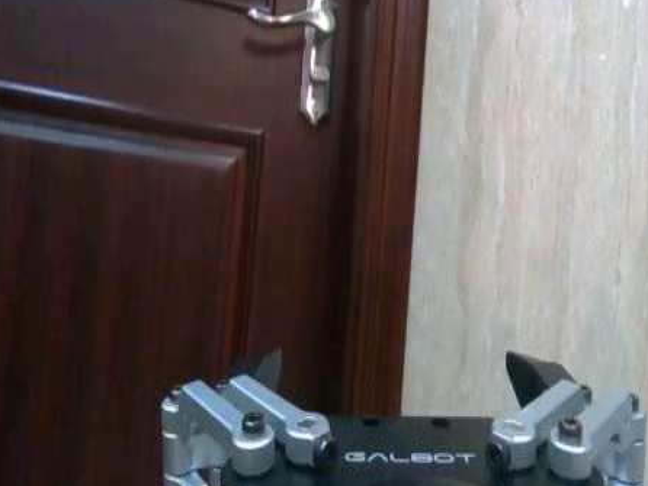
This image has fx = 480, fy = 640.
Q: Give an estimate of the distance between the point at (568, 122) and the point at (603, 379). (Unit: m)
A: 0.297m
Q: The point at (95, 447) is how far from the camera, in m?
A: 0.636m
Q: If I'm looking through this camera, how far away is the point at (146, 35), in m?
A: 0.632m
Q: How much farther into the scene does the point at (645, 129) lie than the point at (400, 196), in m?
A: 0.098m
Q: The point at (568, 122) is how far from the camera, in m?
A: 0.653m
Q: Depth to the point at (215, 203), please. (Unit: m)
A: 0.655m
